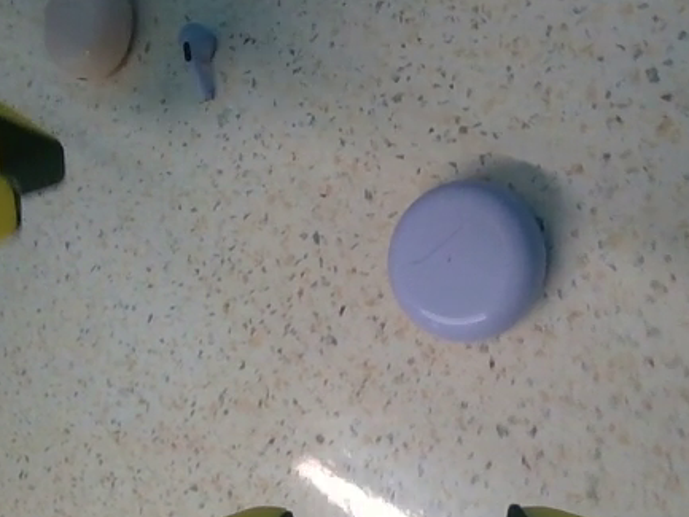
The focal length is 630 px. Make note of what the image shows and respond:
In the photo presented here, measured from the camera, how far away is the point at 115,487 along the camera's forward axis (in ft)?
0.95

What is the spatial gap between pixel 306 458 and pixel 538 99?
0.490 ft

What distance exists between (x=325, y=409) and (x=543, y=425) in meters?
0.08

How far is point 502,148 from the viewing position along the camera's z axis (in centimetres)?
19.8

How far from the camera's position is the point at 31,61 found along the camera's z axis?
0.36 m

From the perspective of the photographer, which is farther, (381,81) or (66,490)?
(66,490)

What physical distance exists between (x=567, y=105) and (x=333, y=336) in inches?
4.37

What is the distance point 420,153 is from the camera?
21.5cm

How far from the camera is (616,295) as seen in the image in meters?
0.17

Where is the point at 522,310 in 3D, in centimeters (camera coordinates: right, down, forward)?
(5.2, 1.5, 17.7)

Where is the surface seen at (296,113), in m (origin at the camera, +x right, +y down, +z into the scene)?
(-0.018, -0.055, 0.247)

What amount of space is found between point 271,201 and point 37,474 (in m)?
0.20

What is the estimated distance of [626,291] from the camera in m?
0.17

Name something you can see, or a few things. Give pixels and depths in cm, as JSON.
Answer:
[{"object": "pale pink round case", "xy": [88, 23], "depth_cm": 29.7}]

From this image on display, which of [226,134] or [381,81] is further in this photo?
[226,134]

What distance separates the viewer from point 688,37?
0.559ft

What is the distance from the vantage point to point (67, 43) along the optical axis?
304mm

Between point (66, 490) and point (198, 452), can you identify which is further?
point (66, 490)
